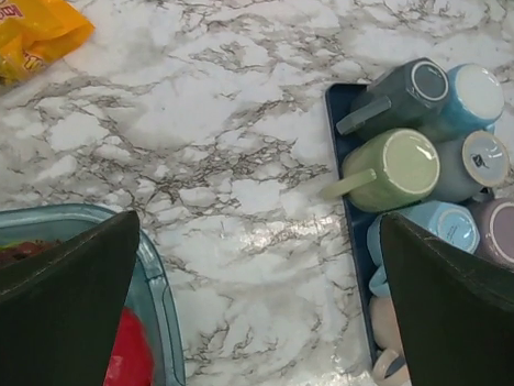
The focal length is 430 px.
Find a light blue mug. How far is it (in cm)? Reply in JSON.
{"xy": [475, 106], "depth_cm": 51.1}
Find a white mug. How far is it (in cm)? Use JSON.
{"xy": [384, 323], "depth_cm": 45.9}
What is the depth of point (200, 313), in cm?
44.7
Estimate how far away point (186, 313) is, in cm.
44.3
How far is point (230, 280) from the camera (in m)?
0.464
